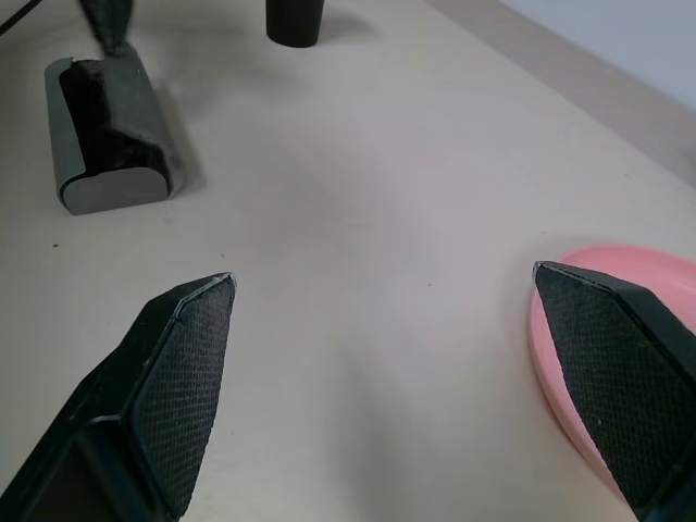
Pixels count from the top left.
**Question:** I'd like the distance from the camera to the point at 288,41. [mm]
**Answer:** 478

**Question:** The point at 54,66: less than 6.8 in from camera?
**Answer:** No.

